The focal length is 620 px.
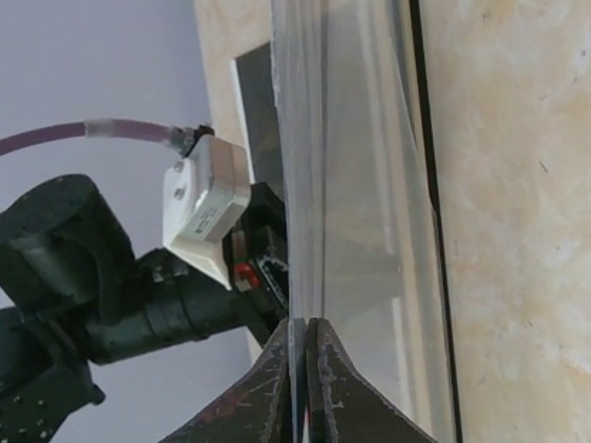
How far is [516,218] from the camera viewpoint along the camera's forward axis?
1.038ft

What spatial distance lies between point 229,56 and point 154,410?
0.505 meters

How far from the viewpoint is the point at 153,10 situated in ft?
2.742

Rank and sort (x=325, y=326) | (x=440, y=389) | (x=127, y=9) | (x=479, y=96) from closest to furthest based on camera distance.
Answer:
1. (x=325, y=326)
2. (x=479, y=96)
3. (x=440, y=389)
4. (x=127, y=9)

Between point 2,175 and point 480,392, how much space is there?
651 millimetres

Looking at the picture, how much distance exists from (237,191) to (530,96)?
0.488 ft

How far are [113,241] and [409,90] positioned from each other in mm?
196

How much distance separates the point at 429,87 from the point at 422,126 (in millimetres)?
25

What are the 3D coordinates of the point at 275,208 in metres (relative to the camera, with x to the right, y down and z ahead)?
(-0.011, -0.007, 0.356)

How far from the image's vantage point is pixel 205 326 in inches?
14.37

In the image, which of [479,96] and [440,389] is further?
[440,389]

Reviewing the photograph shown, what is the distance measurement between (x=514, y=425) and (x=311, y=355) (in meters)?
0.280

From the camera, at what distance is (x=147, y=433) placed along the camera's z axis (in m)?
0.878

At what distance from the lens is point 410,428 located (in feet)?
0.268

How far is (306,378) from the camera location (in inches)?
4.07

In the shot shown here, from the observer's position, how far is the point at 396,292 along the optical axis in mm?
391

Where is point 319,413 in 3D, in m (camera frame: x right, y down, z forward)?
(0.004, 0.028, 0.088)

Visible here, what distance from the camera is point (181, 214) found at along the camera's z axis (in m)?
0.305

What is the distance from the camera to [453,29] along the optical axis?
1.108 ft

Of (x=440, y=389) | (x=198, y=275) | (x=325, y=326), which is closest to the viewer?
(x=325, y=326)

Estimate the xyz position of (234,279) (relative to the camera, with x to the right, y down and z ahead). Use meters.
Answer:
(-0.033, 0.032, 0.334)

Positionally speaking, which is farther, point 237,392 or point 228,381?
point 228,381

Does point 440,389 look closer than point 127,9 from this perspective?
Yes
